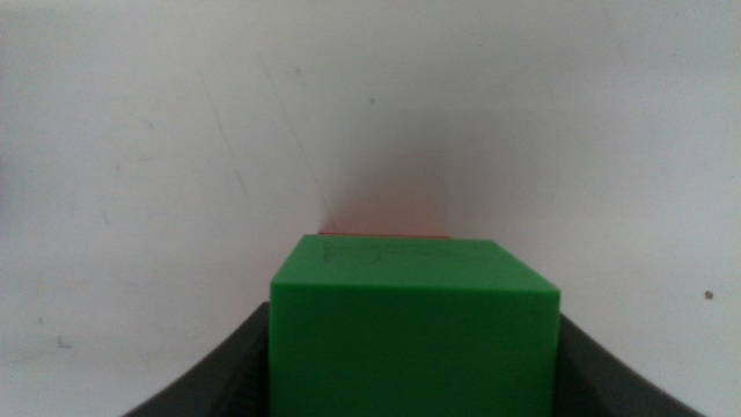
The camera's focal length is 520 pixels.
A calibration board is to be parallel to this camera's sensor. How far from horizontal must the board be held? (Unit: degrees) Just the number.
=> 3
